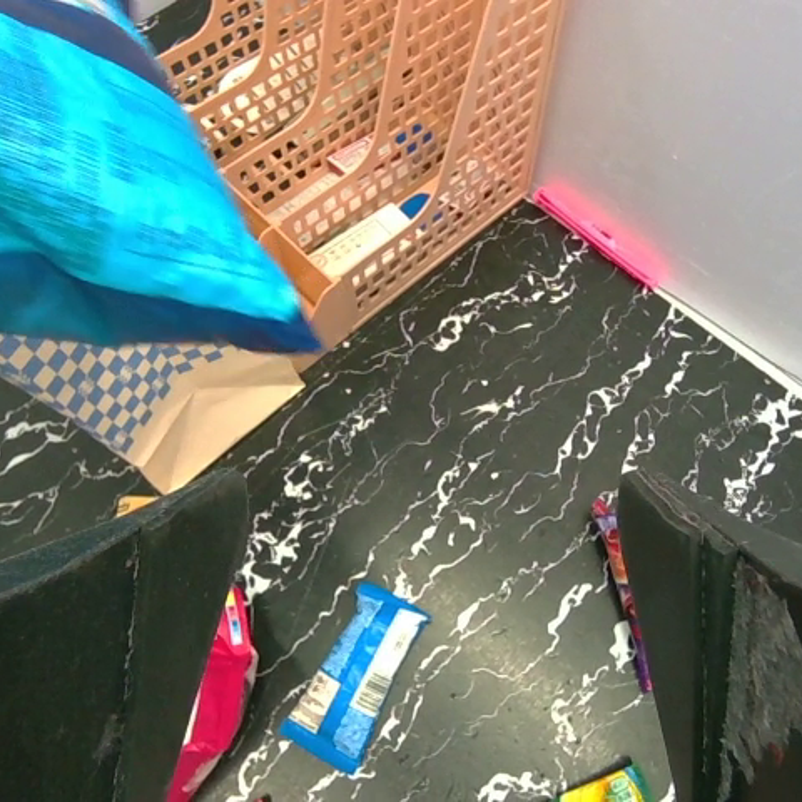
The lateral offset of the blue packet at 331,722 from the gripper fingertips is 93 millimetres to the left.
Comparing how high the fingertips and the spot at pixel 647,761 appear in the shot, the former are higher.
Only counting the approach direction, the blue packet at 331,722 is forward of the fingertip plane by 47 millimetres.
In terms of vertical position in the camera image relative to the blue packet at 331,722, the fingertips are further up.
